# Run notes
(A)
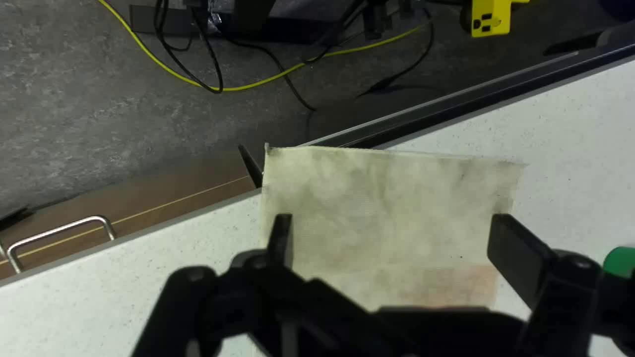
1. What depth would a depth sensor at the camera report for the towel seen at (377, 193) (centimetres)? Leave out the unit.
37.4
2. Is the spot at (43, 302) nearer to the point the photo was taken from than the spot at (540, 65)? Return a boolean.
True
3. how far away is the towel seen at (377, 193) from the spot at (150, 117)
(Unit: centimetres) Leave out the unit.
96.2
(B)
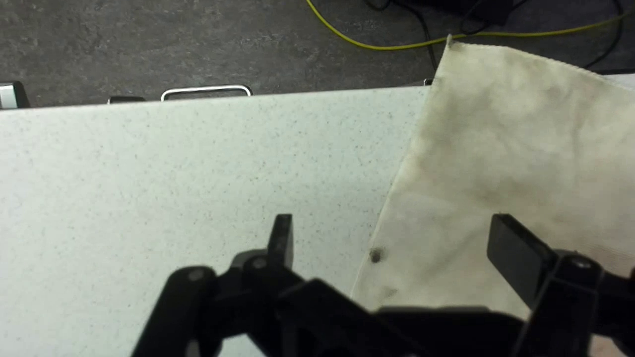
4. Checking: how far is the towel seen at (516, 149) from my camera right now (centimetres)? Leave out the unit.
30.3
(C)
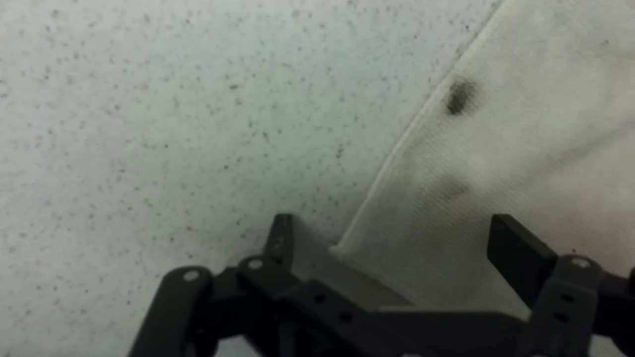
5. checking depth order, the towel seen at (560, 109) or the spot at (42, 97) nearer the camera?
spot at (42, 97)
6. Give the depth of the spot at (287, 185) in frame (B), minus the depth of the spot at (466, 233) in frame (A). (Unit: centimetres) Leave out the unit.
-9.3
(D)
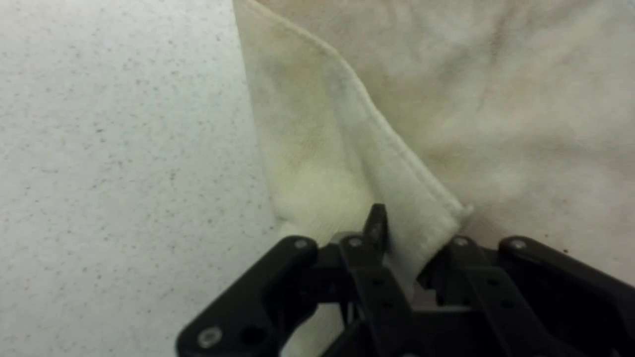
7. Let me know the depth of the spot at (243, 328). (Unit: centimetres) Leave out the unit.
8.8
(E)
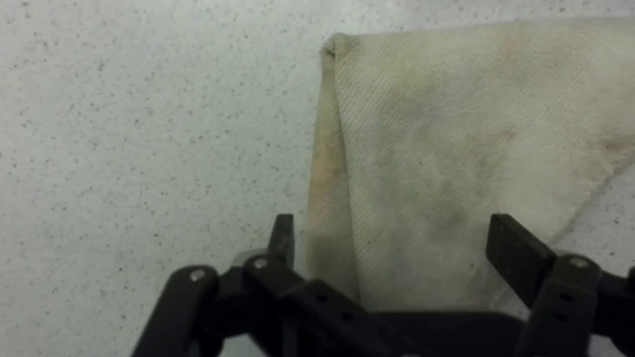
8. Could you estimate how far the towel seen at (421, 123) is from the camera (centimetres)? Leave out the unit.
18.6
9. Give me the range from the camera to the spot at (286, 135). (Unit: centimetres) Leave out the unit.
19.5
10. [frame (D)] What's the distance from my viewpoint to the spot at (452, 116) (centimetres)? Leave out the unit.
19.1
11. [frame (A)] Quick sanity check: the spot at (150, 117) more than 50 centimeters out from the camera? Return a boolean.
True
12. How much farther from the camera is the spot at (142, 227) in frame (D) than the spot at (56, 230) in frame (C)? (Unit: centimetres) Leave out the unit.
6.3
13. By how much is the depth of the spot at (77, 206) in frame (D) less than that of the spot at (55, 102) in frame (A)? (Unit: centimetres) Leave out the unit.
84.2
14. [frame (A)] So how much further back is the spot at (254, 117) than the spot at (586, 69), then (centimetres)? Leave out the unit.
73.6
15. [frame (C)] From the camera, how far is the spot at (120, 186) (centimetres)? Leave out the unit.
14.7
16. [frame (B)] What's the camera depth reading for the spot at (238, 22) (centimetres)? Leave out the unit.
113.5
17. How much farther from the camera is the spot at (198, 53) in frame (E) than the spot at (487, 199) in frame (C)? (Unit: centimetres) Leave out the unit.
2.6
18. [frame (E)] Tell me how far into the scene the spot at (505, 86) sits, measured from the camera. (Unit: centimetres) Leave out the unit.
18.1
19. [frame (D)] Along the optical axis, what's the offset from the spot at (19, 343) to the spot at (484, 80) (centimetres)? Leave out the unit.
-3.7
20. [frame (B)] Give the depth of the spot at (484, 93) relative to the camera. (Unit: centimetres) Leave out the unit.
29.6
